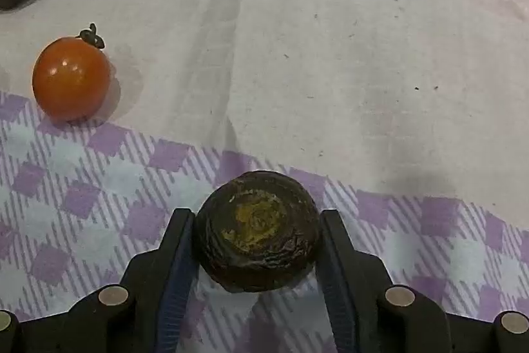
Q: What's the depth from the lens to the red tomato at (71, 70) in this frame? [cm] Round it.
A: 13 cm.
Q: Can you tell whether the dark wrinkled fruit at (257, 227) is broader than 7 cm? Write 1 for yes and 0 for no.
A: 0
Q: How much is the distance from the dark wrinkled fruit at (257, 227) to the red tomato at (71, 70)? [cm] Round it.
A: It comes to 8 cm.
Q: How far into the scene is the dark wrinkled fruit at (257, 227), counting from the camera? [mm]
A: The dark wrinkled fruit at (257, 227) sits about 106 mm away.
